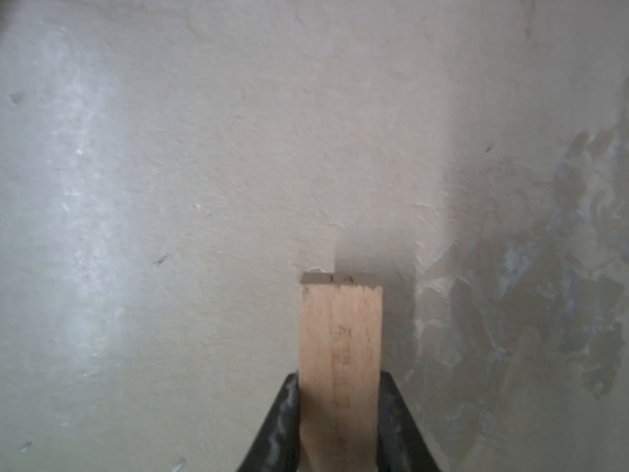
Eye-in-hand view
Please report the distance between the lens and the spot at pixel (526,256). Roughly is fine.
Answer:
The distance between the lens and the spot at pixel (526,256) is 12 cm.
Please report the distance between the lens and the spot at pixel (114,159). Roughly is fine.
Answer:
The distance between the lens and the spot at pixel (114,159) is 10 cm.
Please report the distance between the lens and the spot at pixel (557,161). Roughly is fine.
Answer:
The distance between the lens and the spot at pixel (557,161) is 12 cm.
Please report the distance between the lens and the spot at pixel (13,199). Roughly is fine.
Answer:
The distance between the lens and the spot at pixel (13,199) is 10 cm.
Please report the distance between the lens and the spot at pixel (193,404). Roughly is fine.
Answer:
The distance between the lens and the spot at pixel (193,404) is 12 cm.
